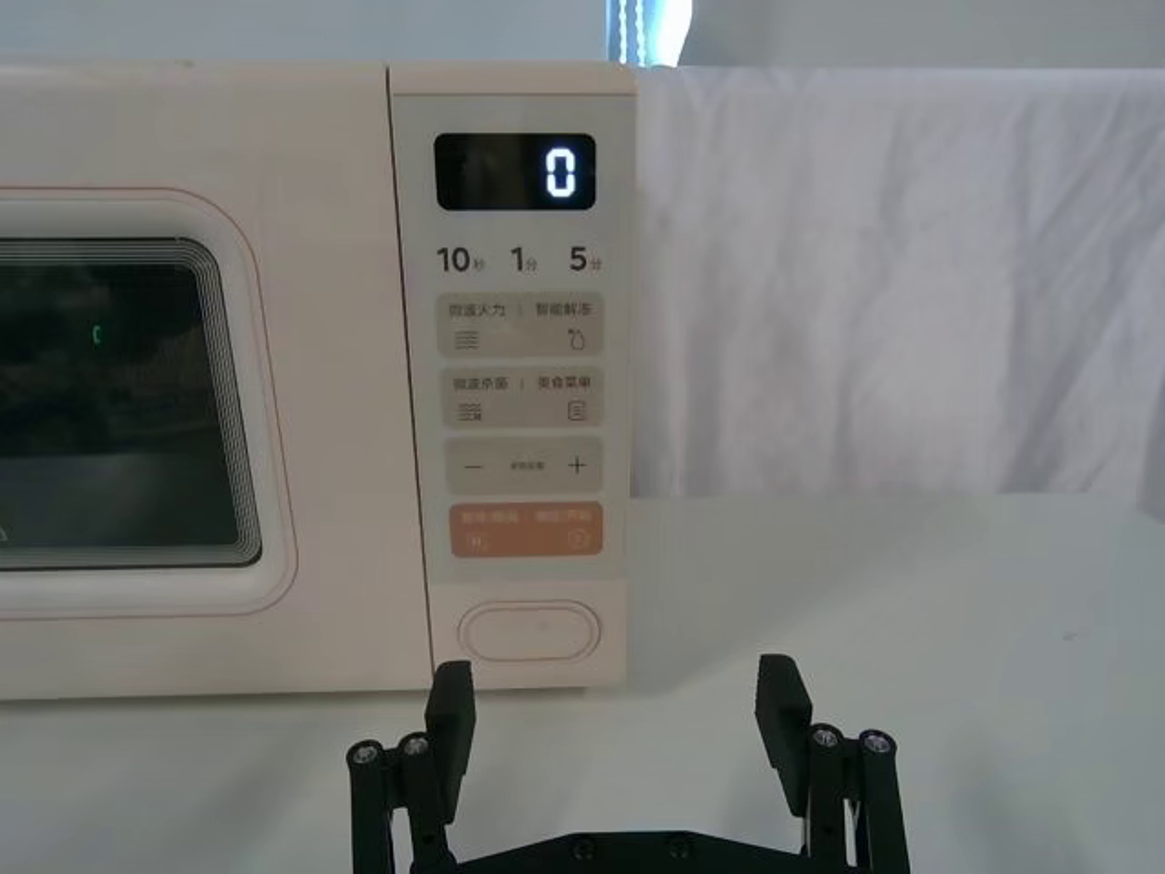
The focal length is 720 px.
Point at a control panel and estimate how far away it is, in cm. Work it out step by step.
Position in the image: (512, 365)
Opposite edges: (512, 91), (512, 685)
Span in pixels = 685 − 91 = 594 px
Physical span ≈ 22.6 cm
Distance = focal length × physical span ÷ span in pixels = 720 × 22.6 ÷ 594 = 27.4 cm
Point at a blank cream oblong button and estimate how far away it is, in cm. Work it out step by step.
Position in the image: (530, 630)
Opposite edges: (459, 633), (599, 629)
Span in pixels = √((599 − 459)² + (633 − 629)²) = 140 px
Physical span ≈ 5.7 cm
Distance = focal length × physical span ÷ span in pixels = 720 × 5.7 ÷ 140 = 29.3 cm
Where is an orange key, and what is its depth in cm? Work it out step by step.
Position in the image: (525, 532)
Opposite edges: (450, 531), (603, 528)
Span in pixels = √((603 − 450)² + (531 − 528)²) = 153 px
Physical span ≈ 5.9 cm
Distance = focal length × physical span ÷ span in pixels = 720 × 5.9 ÷ 153 = 27.8 cm
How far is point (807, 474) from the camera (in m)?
0.619
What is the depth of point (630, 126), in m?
0.233
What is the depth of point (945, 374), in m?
0.591
